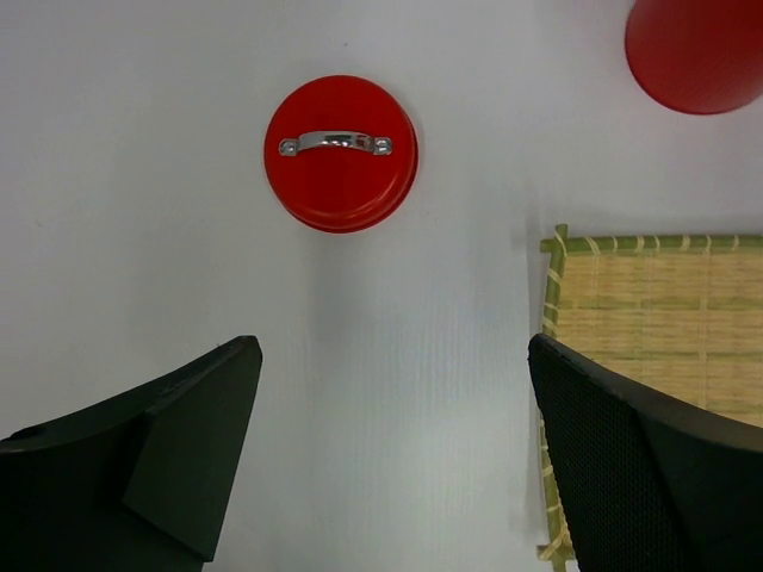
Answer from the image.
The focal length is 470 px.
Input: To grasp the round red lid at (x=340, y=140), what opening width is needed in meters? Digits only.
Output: 0.107
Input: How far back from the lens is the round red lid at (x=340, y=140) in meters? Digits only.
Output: 0.297
